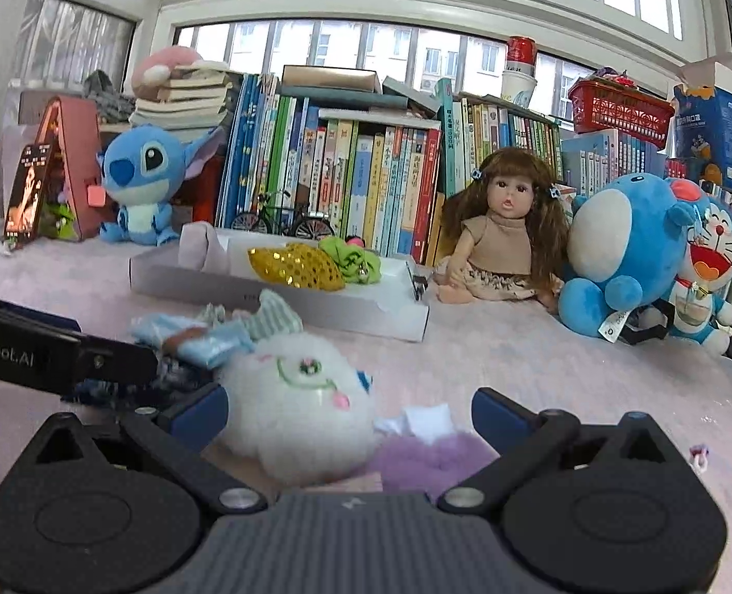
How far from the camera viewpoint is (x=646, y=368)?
13.82 inches

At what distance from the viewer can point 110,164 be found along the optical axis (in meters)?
0.448

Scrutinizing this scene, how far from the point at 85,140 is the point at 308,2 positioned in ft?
1.860

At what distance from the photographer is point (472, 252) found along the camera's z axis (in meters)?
0.531

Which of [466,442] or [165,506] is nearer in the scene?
[165,506]

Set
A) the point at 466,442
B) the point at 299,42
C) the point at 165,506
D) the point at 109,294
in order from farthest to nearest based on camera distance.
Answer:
1. the point at 299,42
2. the point at 109,294
3. the point at 466,442
4. the point at 165,506

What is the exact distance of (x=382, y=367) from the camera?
0.980 feet

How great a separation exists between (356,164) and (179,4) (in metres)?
0.719

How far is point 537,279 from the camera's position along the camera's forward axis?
0.522m

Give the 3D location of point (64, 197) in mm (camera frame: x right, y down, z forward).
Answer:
(-500, -166, 482)

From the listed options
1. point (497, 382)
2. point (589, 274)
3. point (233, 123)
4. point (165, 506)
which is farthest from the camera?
point (233, 123)

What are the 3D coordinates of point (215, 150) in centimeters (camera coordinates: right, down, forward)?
(-24.1, -23.8, 55.9)

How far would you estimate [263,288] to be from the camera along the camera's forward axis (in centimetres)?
33.8

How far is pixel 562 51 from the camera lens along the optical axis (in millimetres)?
641

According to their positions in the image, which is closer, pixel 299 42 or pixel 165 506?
pixel 165 506

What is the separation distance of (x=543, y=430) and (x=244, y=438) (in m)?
0.140

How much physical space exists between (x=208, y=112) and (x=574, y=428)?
660mm

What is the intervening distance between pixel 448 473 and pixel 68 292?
0.396m

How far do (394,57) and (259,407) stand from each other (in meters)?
0.895

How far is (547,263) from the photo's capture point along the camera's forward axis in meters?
0.506

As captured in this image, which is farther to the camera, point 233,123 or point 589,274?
point 233,123

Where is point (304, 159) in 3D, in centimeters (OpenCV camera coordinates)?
(-10.4, -23.5, 62.3)

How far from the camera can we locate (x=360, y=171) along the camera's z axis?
2.108ft
